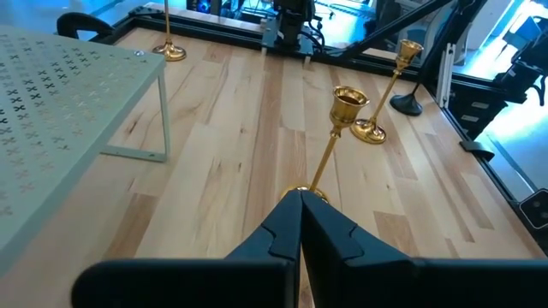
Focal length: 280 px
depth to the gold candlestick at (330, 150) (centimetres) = 30
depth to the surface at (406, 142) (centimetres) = 52
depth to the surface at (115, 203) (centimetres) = 32
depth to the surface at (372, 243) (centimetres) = 6
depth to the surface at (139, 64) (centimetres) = 27
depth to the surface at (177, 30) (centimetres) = 69
